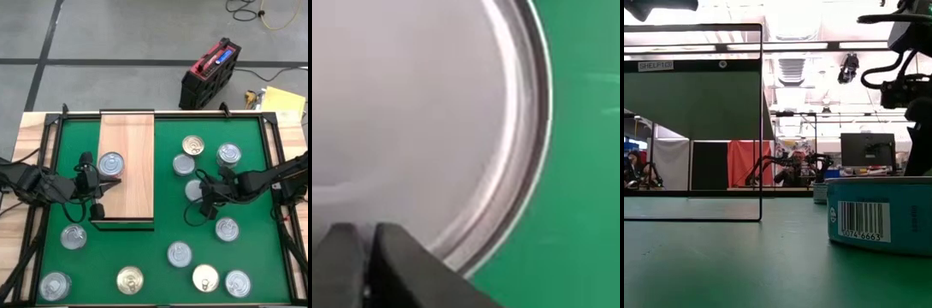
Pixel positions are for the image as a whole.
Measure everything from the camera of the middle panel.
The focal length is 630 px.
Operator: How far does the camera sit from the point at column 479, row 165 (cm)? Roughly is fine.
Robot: approximately 14 centimetres
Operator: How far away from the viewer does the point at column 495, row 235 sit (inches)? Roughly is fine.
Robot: approximately 6 inches
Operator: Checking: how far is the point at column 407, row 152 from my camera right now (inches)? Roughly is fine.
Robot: approximately 5 inches
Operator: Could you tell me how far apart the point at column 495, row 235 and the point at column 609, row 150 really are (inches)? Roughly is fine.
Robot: approximately 2 inches
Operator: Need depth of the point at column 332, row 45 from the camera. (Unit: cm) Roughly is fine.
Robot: approximately 13 centimetres
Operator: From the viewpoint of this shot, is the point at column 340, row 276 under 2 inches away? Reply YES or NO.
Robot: NO
